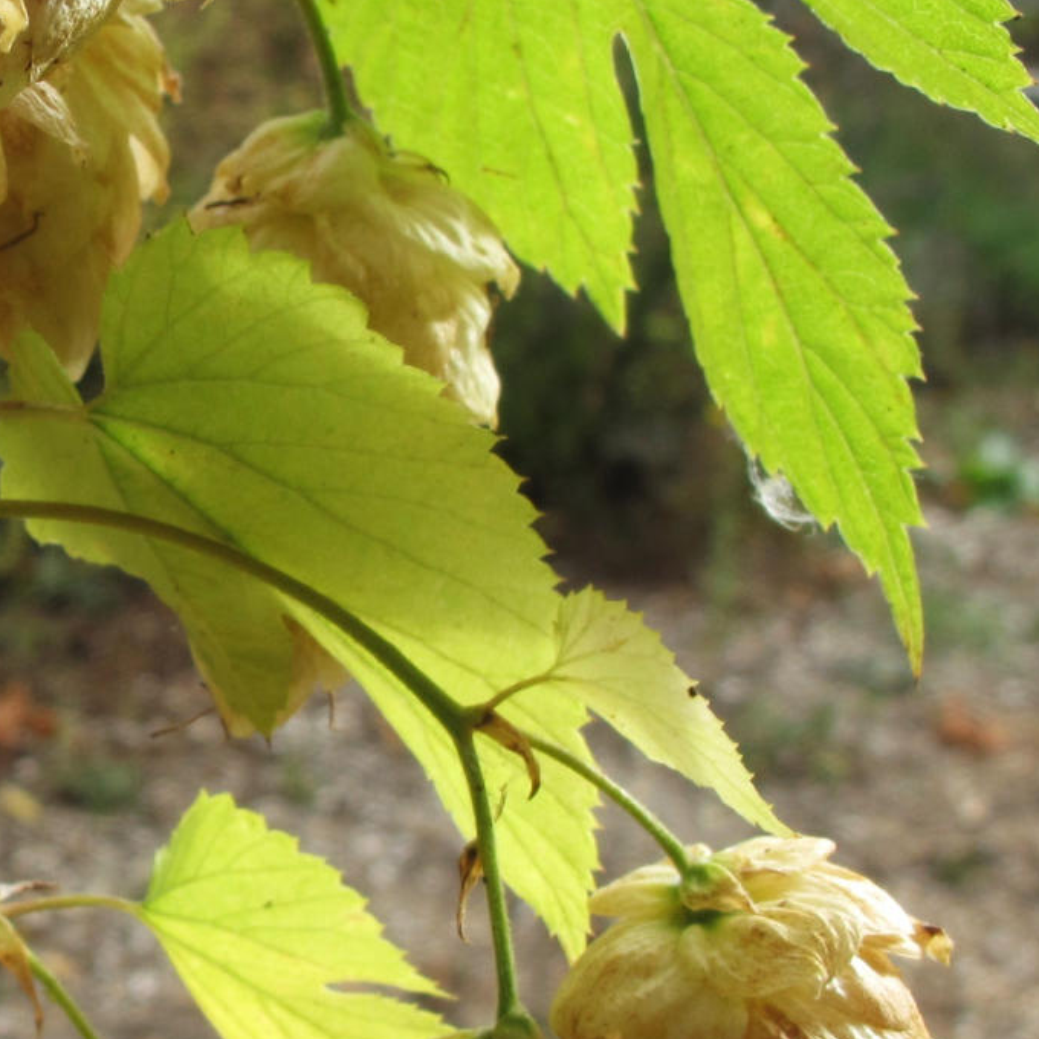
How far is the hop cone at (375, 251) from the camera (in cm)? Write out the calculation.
Edge pixels: (194, 209), (499, 419)
Actual size: about 2.8 cm
Apparent size = sqrt((499 - 194)^2 + (419 - 209)^2) = 370 px
Focal length: about 5130 px
Distance from the camera = focal length * actual size / apparent size = 5130 * 2.8 / 370 = 38.8 cm
